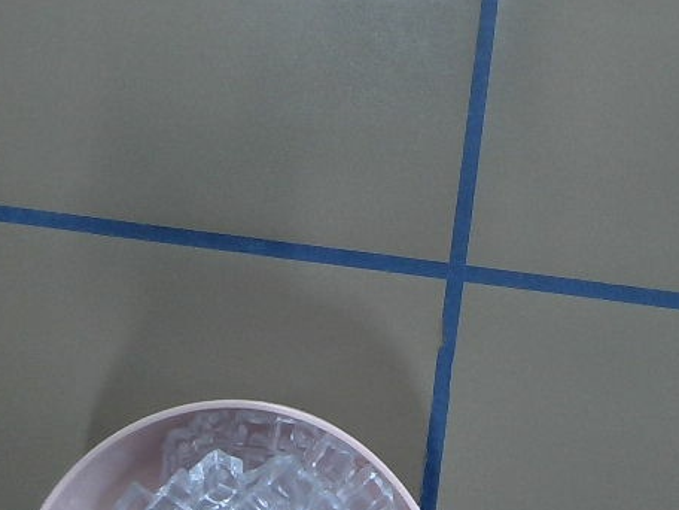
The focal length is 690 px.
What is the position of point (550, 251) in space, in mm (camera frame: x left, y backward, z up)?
(-126, -414, 2)

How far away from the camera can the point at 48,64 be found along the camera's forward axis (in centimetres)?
42.1

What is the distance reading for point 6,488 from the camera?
0.417 meters

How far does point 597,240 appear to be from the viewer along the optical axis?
0.413 metres

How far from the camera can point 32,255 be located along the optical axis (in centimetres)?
41.9

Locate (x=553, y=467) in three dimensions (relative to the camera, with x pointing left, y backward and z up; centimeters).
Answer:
(-12.6, -41.2, -12.5)

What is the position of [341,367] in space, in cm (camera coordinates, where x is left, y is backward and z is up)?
(-0.1, -41.5, -6.7)

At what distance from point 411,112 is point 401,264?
0.093 m

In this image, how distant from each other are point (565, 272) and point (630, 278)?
0.039 metres

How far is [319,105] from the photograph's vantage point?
0.417 metres

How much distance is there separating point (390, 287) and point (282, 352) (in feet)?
0.249

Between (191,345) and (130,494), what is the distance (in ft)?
0.286

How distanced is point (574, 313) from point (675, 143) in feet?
0.394

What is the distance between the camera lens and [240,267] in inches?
16.41

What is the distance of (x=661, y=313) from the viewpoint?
0.413 meters

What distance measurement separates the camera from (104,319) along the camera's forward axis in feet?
1.370

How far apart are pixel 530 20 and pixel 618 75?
63 mm

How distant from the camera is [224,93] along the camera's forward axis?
1.373 ft
